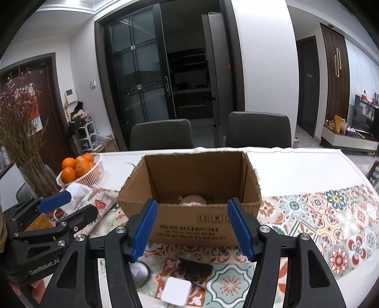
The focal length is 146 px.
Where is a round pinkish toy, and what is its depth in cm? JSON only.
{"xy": [193, 200], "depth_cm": 34.6}
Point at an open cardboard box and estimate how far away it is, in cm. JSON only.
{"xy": [201, 224], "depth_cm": 21.6}
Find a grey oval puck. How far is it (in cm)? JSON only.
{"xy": [140, 272], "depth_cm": 20.9}
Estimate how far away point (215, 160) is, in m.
0.315
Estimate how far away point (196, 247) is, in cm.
27.7
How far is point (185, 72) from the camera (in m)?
2.860
